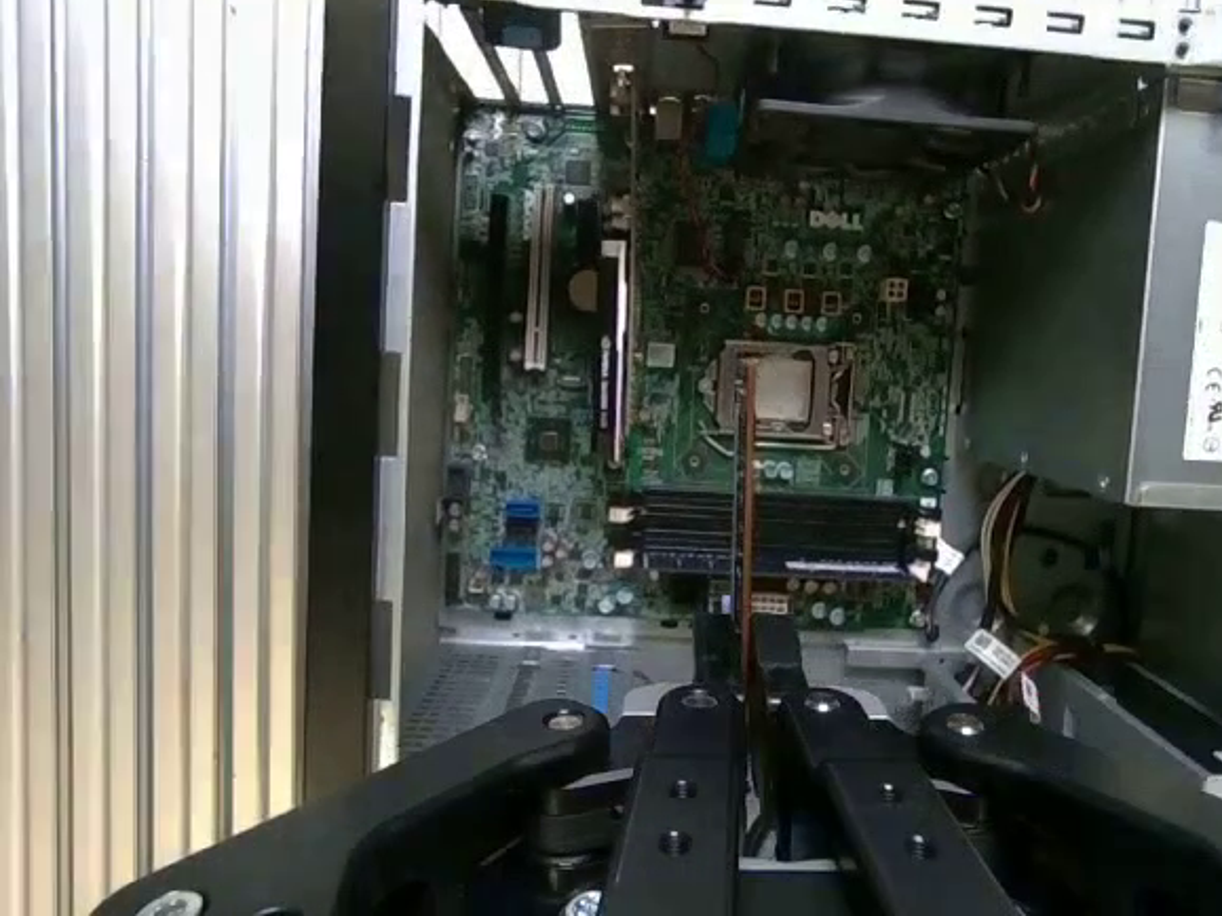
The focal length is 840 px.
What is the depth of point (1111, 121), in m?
0.293
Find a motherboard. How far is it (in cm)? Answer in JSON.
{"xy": [813, 277], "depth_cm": 40.7}
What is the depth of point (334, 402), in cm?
24.8
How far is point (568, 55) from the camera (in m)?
0.324
